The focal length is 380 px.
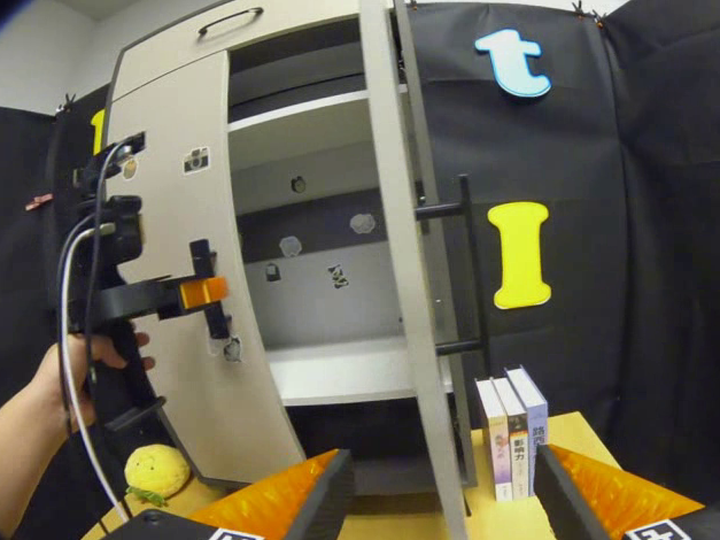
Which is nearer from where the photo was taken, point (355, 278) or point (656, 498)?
point (656, 498)

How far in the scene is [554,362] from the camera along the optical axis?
18.66 inches

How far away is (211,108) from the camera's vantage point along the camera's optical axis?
9.02 inches

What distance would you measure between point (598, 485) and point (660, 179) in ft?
1.665

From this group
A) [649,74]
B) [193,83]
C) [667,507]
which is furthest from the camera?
[649,74]

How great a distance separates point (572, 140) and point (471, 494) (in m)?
0.537

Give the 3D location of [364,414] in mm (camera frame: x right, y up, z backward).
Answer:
(0, -144, -304)

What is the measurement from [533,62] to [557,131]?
131 millimetres

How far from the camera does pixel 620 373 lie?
1.549 ft

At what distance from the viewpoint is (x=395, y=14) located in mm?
199

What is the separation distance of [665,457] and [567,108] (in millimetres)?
671

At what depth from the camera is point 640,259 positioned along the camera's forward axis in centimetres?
42.7

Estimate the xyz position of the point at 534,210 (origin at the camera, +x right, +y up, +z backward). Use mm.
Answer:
(230, 94, -447)

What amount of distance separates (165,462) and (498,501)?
405mm

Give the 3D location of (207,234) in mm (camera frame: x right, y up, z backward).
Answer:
(-108, 28, -241)

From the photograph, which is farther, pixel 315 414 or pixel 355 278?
pixel 355 278

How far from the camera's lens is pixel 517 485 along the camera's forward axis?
0.910 feet

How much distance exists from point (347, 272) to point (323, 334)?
0.092 meters

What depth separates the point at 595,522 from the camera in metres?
0.062

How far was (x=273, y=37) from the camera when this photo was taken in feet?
0.710

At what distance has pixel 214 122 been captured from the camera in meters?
0.230

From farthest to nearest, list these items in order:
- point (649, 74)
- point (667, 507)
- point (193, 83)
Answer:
point (649, 74), point (193, 83), point (667, 507)

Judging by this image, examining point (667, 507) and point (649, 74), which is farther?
point (649, 74)
